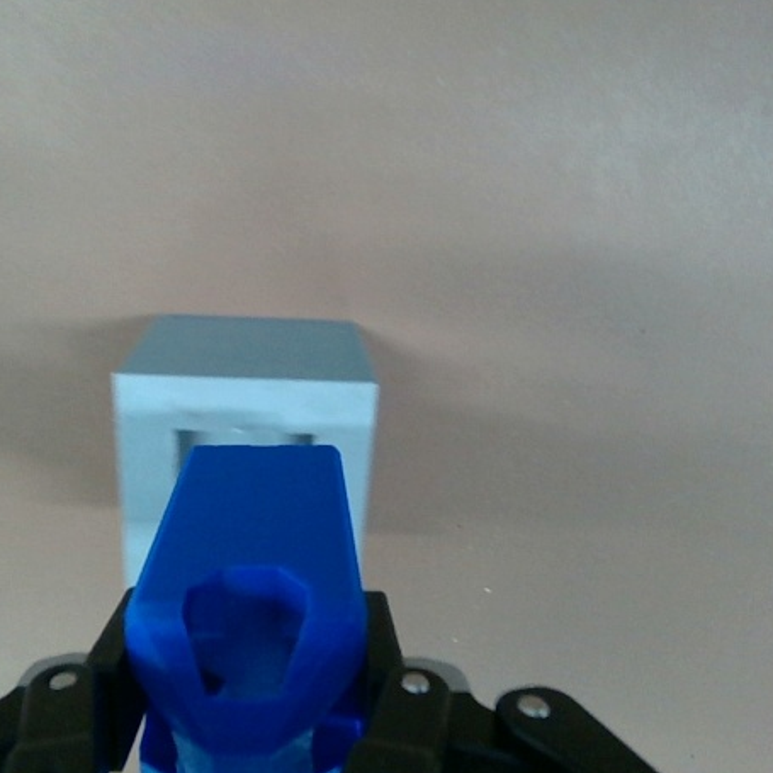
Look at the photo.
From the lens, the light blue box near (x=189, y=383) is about 22.0 cm away.
